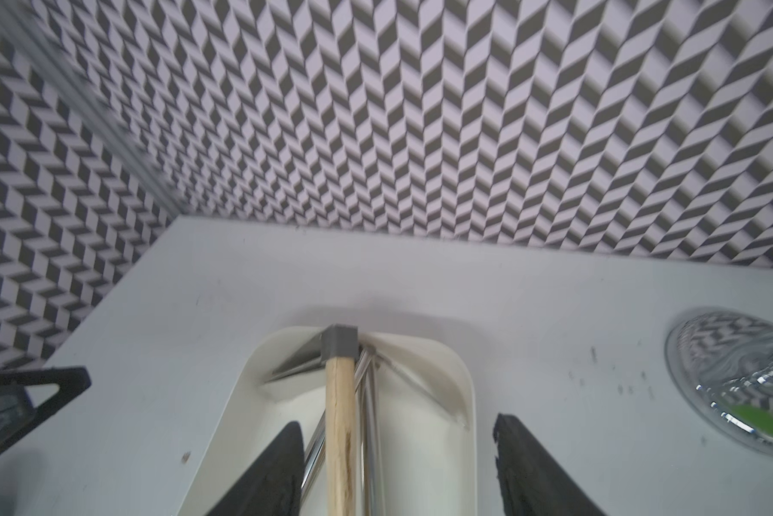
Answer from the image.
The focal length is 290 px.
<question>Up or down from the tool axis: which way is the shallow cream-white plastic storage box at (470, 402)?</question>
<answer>down</answer>
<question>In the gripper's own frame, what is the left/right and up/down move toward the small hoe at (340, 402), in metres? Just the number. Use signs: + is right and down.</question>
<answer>-0.031, 0.143</answer>
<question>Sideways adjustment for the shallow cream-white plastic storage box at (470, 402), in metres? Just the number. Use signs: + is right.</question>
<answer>0.099</answer>
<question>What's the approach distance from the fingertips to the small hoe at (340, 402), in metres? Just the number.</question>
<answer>0.128</answer>
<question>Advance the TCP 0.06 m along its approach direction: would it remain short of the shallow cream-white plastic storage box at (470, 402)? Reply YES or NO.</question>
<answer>YES</answer>
